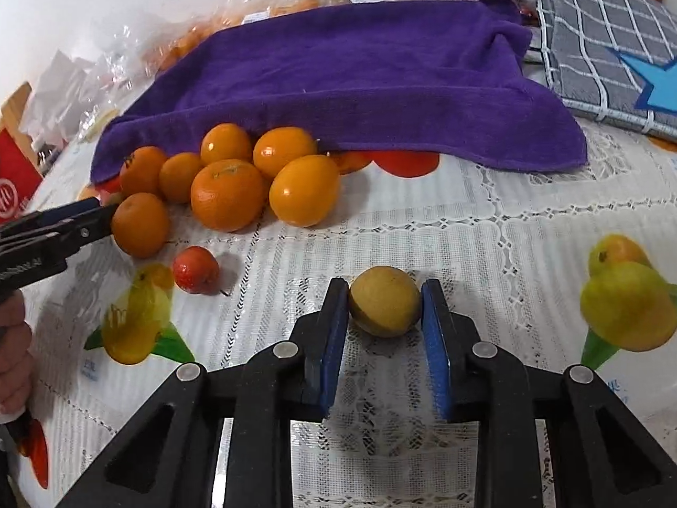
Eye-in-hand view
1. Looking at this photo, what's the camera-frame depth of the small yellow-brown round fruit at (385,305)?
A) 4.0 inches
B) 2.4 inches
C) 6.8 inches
A)
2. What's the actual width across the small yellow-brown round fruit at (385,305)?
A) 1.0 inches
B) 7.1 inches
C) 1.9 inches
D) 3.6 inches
A)
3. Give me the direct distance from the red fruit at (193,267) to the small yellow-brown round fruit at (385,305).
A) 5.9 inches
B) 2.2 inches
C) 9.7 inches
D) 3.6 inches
D)
